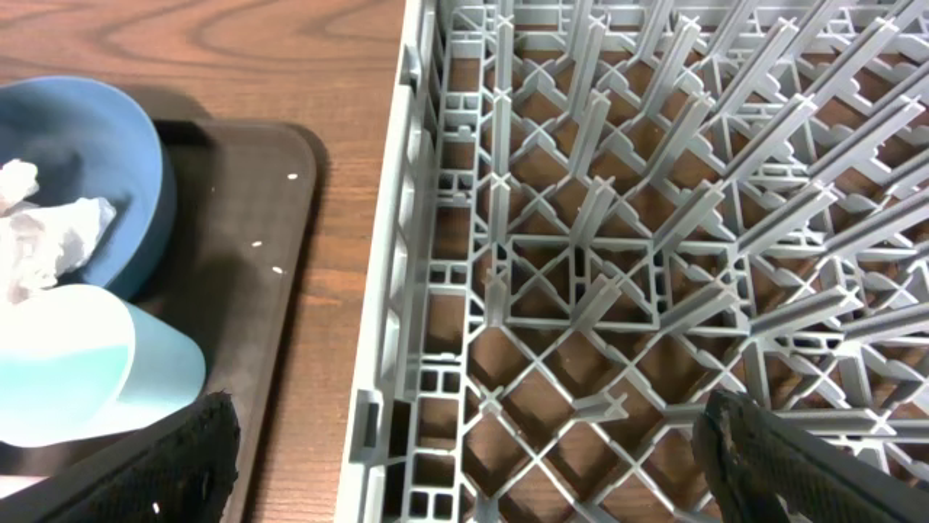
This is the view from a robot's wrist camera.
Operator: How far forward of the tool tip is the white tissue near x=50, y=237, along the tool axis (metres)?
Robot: approx. 0.200m
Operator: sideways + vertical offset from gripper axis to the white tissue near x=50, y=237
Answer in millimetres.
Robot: 260mm to the left, 39mm down
